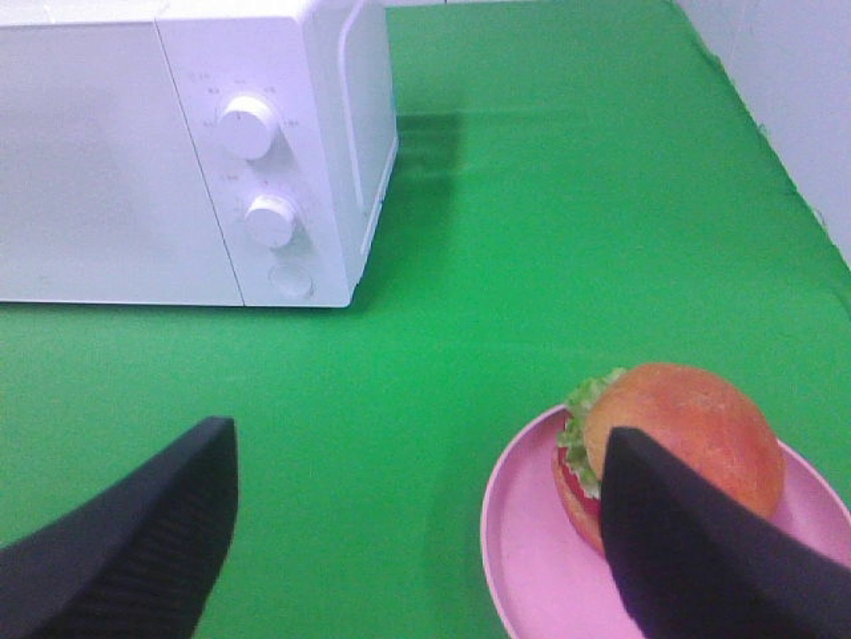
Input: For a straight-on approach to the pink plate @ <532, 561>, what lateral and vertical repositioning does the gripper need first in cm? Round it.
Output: right 6, down 20
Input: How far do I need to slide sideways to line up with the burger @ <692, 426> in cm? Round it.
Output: right 13
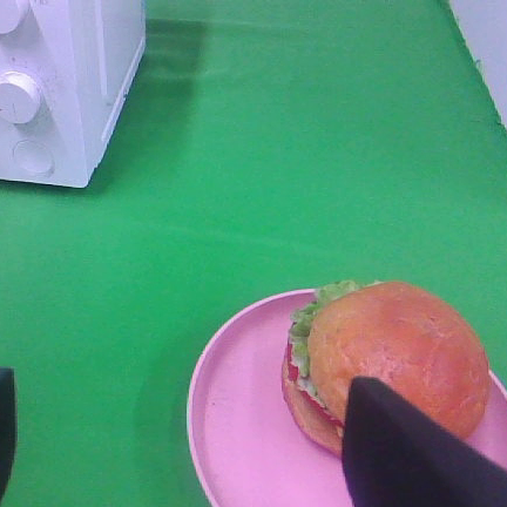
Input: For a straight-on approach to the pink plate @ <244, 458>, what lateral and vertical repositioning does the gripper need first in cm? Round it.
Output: right 4, down 17
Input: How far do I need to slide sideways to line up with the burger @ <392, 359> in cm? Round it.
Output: right 11
